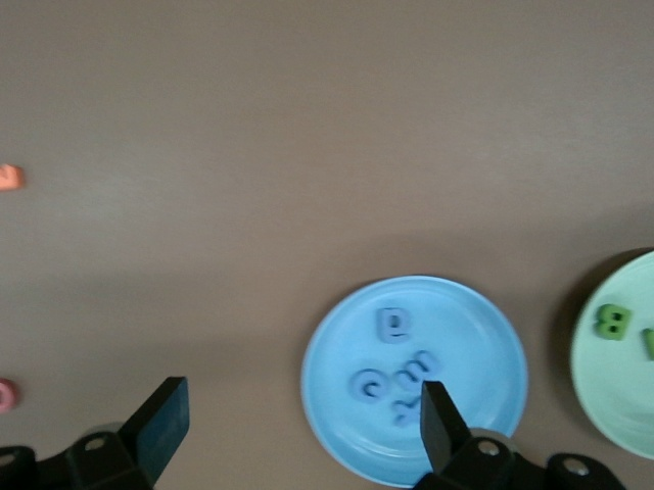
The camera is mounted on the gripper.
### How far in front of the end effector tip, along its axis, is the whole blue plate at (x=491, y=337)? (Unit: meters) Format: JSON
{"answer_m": 0.189}

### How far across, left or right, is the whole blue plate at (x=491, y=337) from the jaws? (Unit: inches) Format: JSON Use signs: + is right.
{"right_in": 6.1}

